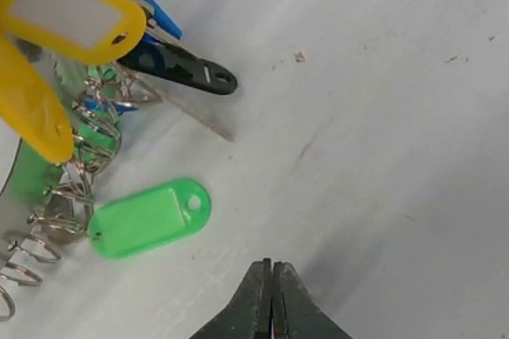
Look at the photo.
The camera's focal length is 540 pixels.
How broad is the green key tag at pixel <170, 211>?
0.021 meters

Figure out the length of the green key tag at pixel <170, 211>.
0.048 meters

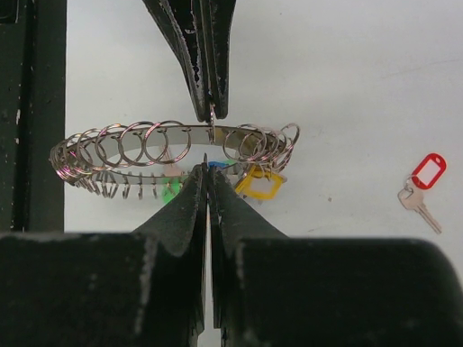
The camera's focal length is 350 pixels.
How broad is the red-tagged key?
0.023 meters

